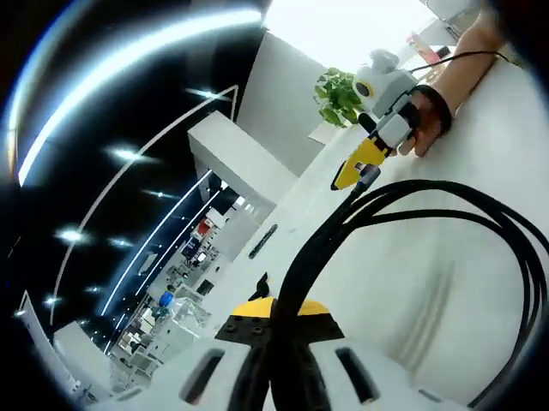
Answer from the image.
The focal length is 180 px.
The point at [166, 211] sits 439 cm from the camera.
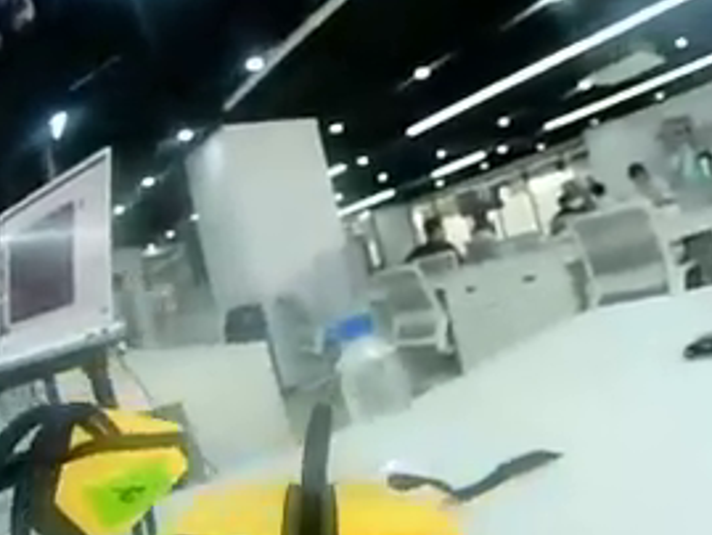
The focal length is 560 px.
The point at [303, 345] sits 443 cm from the camera.
